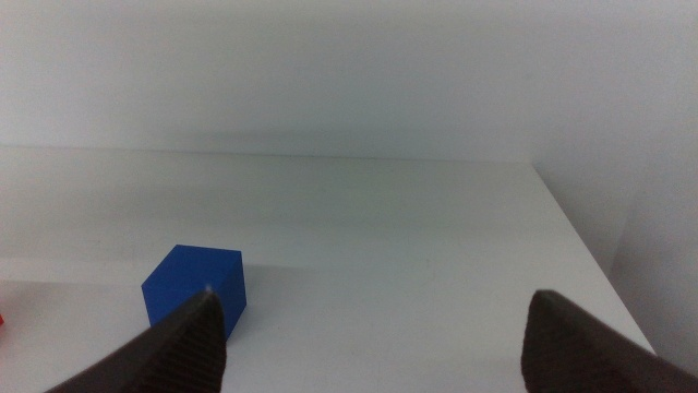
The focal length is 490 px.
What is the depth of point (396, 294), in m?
0.405
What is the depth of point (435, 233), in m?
0.491
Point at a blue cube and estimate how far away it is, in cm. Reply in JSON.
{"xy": [194, 269], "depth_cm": 34.5}
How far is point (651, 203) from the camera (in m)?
0.621
